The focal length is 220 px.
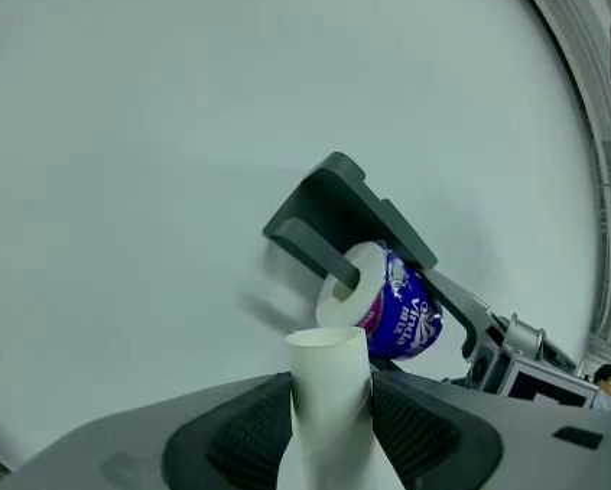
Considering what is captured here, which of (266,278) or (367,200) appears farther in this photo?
(266,278)

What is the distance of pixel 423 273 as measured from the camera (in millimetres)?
194

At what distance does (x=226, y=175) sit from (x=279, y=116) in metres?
0.097

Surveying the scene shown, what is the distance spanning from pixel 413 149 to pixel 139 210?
0.378 meters

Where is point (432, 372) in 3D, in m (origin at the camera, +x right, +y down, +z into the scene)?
(0.263, 0.264, 0.364)

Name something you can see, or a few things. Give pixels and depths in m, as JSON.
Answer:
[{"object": "bare tube", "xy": [331, 389], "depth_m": 0.081}]

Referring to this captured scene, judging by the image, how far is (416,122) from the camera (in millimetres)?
299

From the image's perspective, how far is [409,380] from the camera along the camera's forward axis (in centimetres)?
7.1

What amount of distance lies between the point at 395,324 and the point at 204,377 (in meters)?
0.260

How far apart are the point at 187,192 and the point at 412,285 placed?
256mm

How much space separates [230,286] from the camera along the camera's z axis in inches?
10.10

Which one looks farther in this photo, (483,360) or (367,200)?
(367,200)

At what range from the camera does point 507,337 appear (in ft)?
0.363

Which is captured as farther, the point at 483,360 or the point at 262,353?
the point at 262,353

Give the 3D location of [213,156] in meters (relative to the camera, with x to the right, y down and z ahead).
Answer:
(-0.106, -0.102, 0.239)

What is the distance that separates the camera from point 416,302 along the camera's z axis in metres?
0.175

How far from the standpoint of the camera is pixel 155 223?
0.750 feet

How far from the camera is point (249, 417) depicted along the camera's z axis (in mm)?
58
